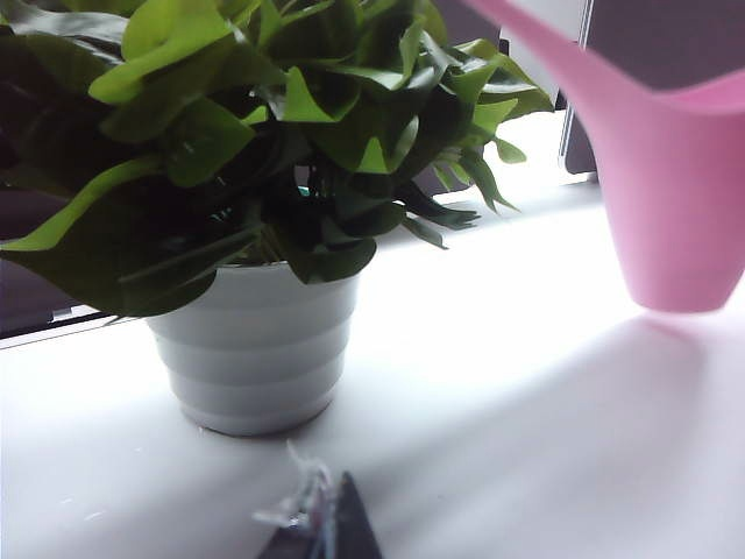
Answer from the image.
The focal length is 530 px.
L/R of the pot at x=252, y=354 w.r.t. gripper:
left
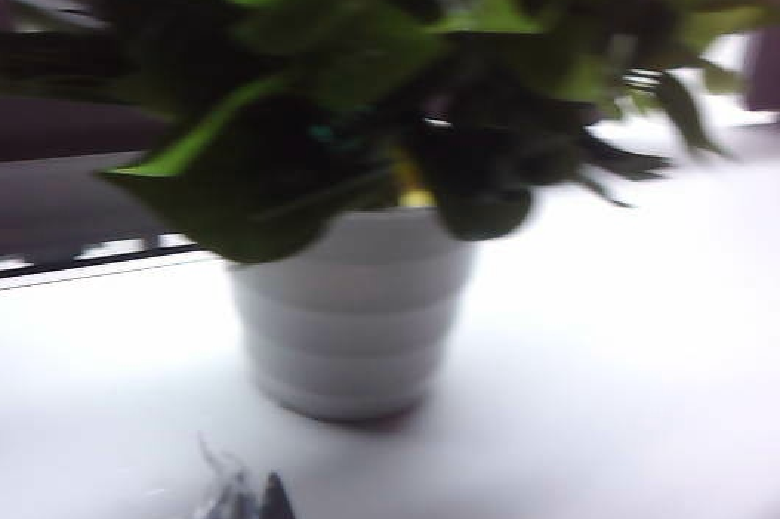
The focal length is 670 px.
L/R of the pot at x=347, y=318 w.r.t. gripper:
right
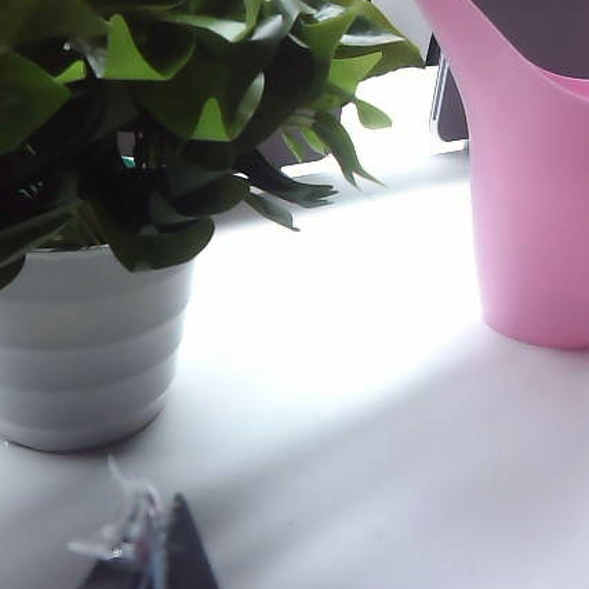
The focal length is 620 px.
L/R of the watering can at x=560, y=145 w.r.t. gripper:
right
